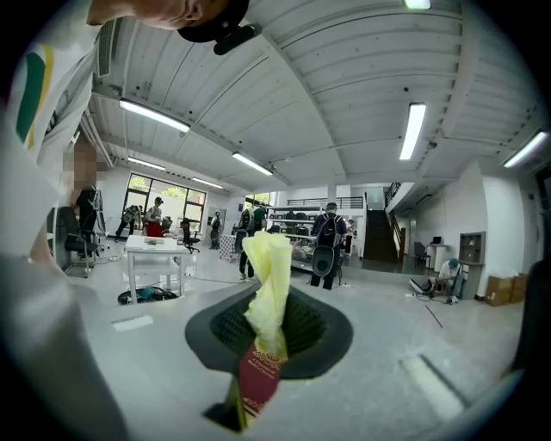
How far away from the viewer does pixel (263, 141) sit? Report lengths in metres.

It's roughly 2.397 m from the lens.

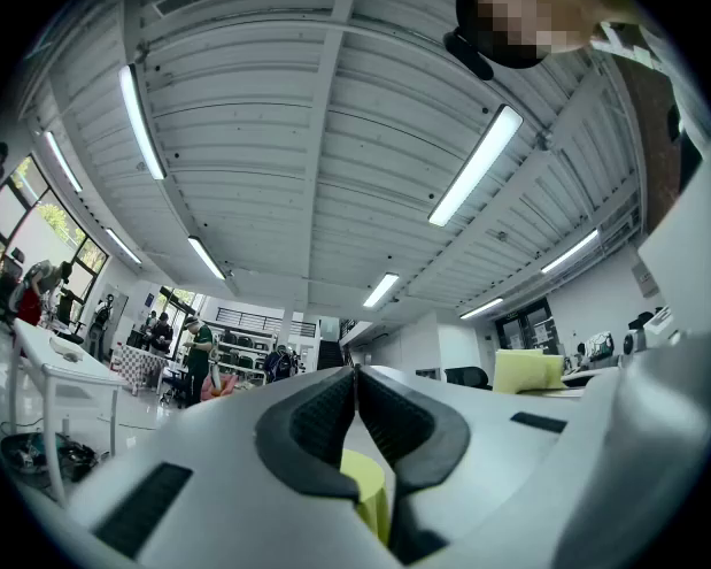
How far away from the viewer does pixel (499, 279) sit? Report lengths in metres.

It's roughly 2.975 m from the lens.

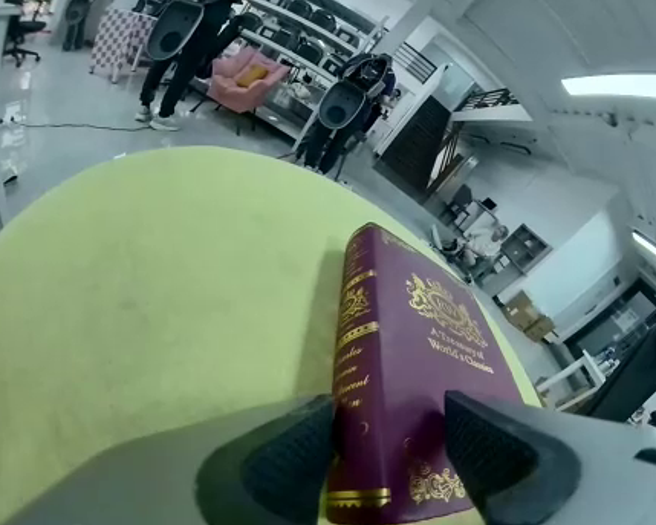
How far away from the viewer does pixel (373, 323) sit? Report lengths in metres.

It's roughly 0.108 m from the lens.

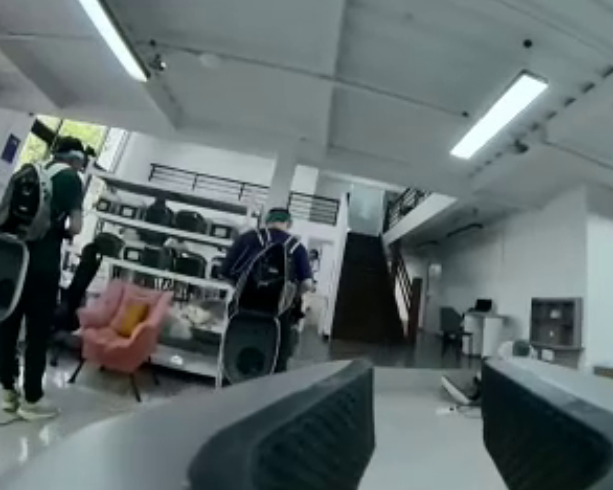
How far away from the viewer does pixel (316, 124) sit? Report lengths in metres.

It's roughly 3.160 m from the lens.

